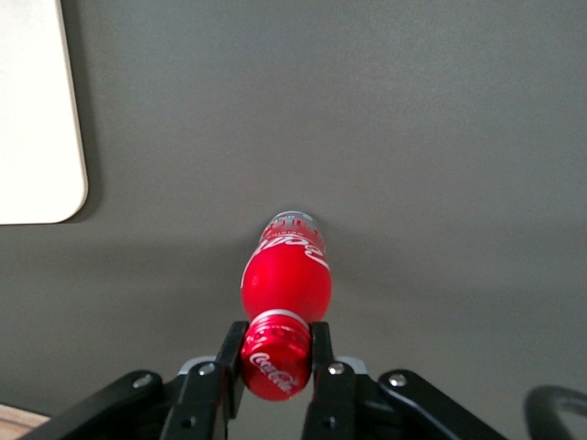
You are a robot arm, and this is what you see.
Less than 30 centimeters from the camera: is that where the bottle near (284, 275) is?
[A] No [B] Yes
[B] Yes
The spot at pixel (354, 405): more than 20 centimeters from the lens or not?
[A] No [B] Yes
[A] No
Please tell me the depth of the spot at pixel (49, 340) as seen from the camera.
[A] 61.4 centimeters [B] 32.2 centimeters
[B] 32.2 centimeters
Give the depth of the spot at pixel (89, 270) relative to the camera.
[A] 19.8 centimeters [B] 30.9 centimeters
[B] 30.9 centimeters
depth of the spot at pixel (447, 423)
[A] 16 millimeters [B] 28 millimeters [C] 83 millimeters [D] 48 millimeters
[C] 83 millimeters
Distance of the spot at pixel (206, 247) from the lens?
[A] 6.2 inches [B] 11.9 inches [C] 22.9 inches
[B] 11.9 inches
